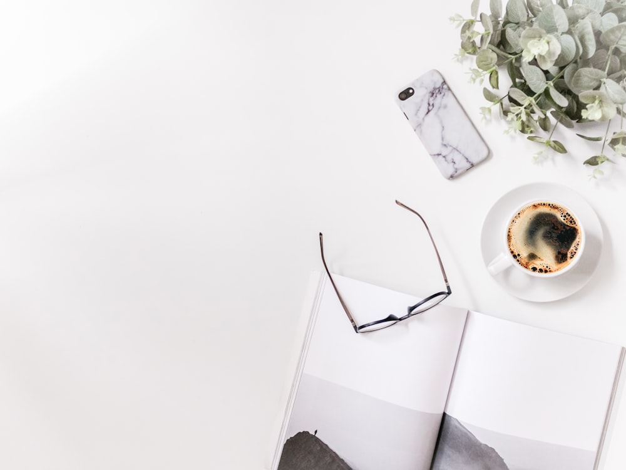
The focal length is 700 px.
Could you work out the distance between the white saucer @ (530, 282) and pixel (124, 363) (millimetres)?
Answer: 549 mm.
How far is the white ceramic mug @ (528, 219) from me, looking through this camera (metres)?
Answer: 0.87 m.
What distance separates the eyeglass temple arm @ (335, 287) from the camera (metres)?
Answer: 0.91 m.
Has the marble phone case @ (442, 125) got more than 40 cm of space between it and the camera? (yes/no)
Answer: Yes.
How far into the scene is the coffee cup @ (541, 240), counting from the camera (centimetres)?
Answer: 87 cm.
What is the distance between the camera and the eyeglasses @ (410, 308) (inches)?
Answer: 35 in.
